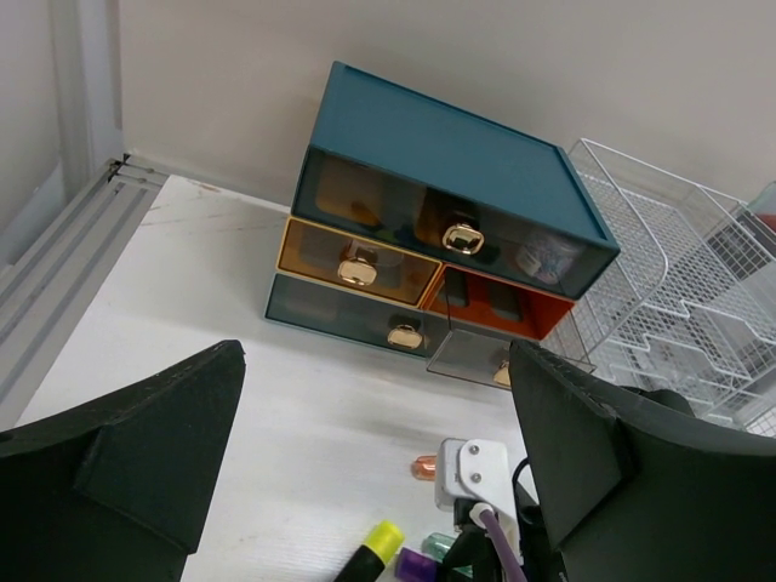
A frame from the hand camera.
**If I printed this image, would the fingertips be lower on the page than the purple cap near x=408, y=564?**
no

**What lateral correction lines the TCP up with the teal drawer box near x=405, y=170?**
right by 2.0 centimetres

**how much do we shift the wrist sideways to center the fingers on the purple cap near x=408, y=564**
right by 2.0 centimetres

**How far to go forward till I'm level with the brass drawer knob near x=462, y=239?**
25.4 centimetres

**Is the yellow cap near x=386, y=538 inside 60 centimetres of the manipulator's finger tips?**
yes

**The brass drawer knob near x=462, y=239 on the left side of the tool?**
no

